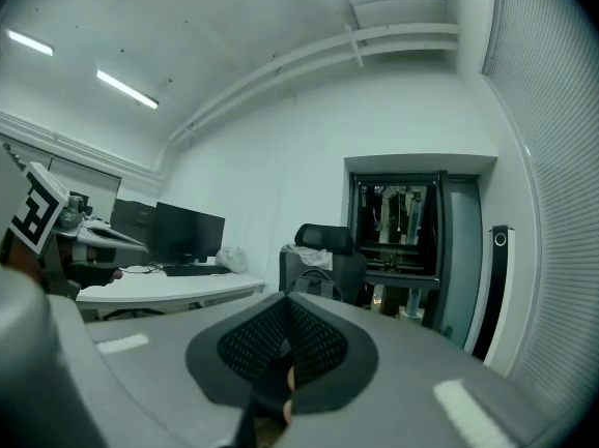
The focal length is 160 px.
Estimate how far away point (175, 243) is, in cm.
114.8
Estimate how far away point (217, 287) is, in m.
0.972
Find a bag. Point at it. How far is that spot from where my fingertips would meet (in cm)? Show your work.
Where the fingertips would meet: at (279, 291), depth: about 10.7 cm
Bag: at (232, 259), depth: about 143.6 cm
Forward = object depth - fingertip depth = 143.6 - 10.7 = 132.9 cm
Right of the fingertips: about -54.0 cm
Down from the fingertips: about 34.9 cm
Straight-line distance = sqrt(forward^2 + right^2 + down^2) = sqrt(132.9^2 + (-54.0)^2 + 34.9^2) = 147.6 cm
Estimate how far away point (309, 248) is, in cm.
106.6
